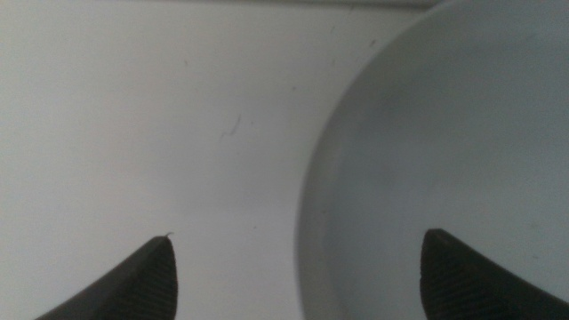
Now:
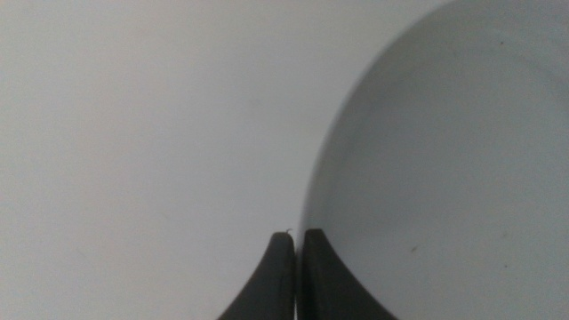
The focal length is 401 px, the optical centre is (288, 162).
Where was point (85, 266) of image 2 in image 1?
out of view
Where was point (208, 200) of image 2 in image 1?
out of view
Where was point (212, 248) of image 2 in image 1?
out of view
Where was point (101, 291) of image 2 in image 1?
out of view
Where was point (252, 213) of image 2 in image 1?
out of view
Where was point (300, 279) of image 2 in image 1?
on the gripper
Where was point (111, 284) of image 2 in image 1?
out of view
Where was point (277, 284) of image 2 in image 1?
on the gripper
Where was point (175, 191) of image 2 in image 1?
out of view
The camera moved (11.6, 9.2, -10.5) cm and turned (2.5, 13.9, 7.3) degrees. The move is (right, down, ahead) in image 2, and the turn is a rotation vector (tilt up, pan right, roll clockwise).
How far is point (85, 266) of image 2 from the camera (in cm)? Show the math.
Match in image 1: out of view, so can't triangulate
Depth ≈ 24.7 cm
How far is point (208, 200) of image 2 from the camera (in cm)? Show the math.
Match in image 1: out of view, so can't triangulate
Depth ≈ 27.4 cm
